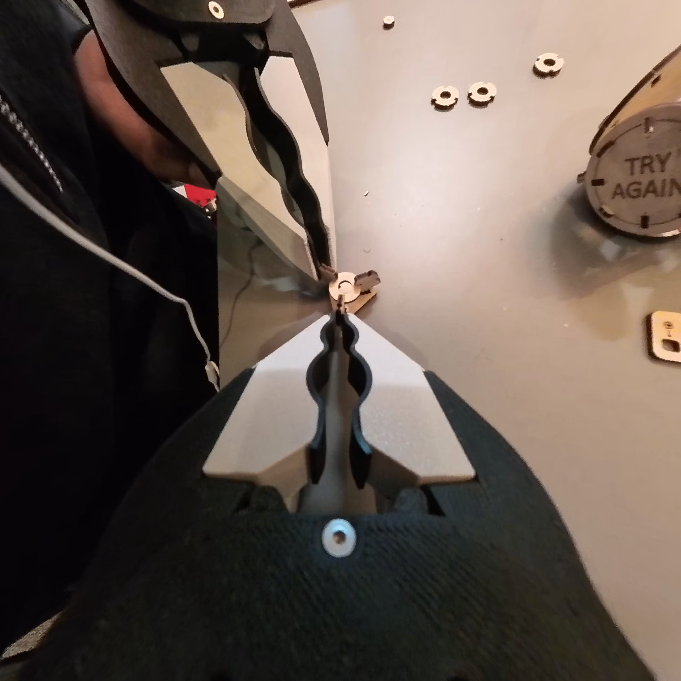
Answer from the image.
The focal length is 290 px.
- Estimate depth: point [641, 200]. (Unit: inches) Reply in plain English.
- Point [641, 200] appears at a camera distance of 5.2 inches.
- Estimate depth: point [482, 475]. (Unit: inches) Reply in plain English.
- Point [482, 475] appears at a camera distance of 2.5 inches.
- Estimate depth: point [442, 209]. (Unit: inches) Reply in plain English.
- Point [442, 209] appears at a camera distance of 6.9 inches.
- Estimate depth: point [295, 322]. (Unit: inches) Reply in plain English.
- Point [295, 322] appears at a camera distance of 6.6 inches.
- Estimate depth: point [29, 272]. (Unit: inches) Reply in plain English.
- Point [29, 272] appears at a camera distance of 4.2 inches.
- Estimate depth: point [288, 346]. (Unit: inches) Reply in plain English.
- Point [288, 346] appears at a camera distance of 4.2 inches.
